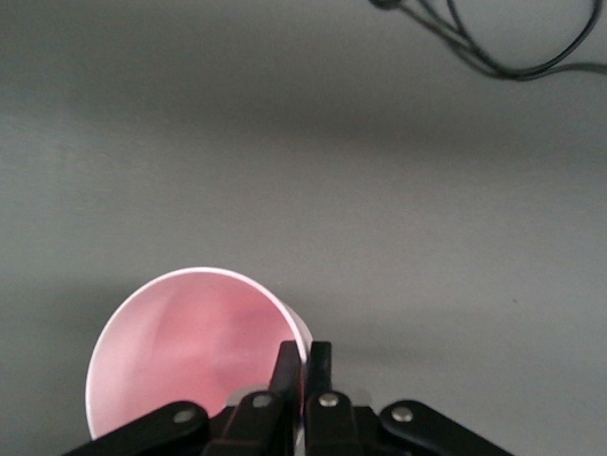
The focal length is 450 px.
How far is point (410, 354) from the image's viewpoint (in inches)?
12.65

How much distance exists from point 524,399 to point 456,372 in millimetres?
56

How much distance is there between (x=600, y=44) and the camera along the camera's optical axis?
1.053ft

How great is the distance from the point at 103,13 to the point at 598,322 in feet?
1.41

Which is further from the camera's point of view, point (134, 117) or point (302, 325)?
point (134, 117)

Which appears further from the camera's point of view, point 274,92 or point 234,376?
point 274,92

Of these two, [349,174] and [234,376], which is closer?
[234,376]

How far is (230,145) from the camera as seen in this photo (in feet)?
1.06

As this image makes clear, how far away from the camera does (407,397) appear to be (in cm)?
32.1

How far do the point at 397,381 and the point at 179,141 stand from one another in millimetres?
234

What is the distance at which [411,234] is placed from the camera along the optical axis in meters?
0.32

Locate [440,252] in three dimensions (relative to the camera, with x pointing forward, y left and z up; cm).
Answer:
(32.1, -10.0, -1.8)

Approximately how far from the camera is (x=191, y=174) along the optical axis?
1.057 feet

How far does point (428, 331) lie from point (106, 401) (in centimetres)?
22.7

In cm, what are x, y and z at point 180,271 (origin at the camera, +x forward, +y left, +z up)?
(16.5, 4.5, -1.6)

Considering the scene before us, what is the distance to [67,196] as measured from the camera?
1.058 feet

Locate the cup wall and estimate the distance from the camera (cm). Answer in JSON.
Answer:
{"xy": [185, 342], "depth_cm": 20.0}

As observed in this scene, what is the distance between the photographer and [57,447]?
32.3 centimetres
